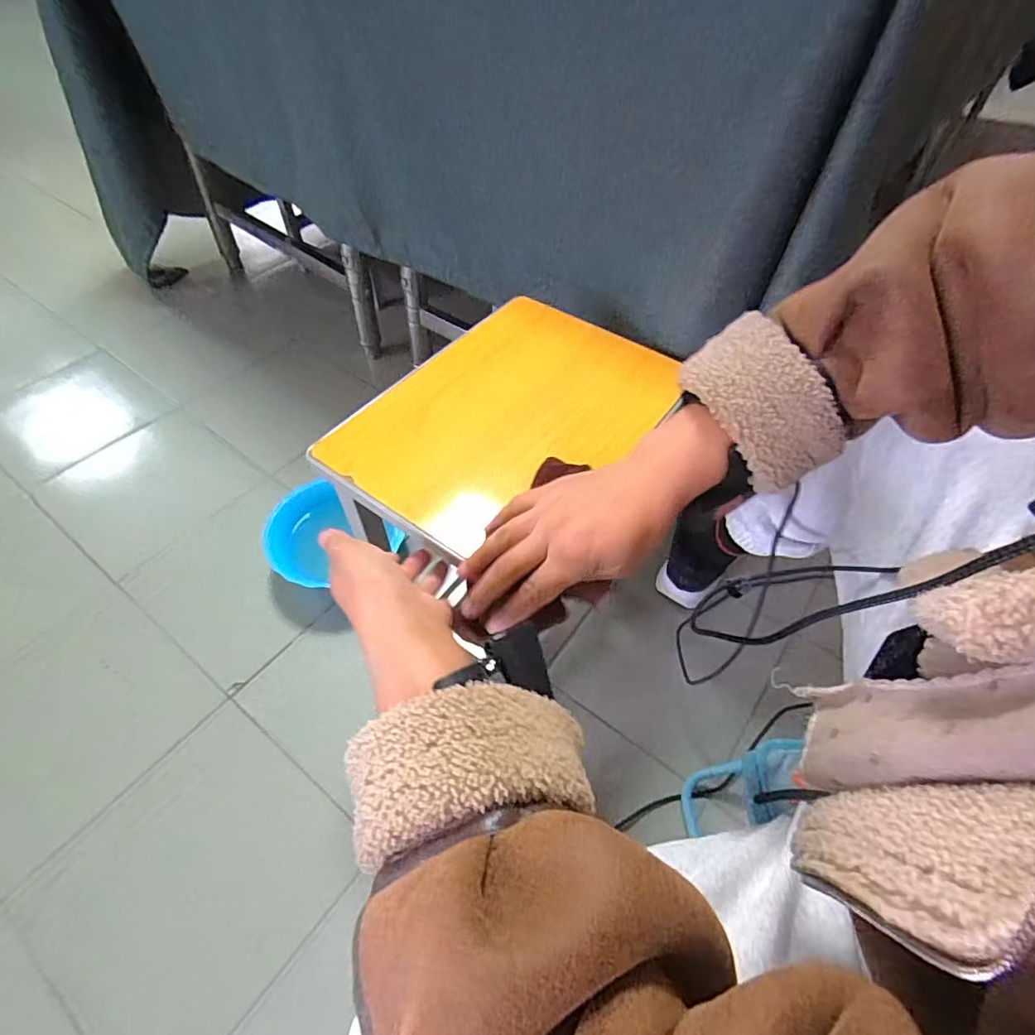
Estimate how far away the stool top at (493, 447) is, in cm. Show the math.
Opposite edges: (358, 535), (638, 343)
Physical size ≈ 32.1 cm
Size in the image = √((638 - 358)² + (535 - 343)²) = 340 px
Focal length ≈ 540 px
Distance from the camera = focal length × physical size / size in the image = 540 × 32.1 / 340 = 51.0 cm
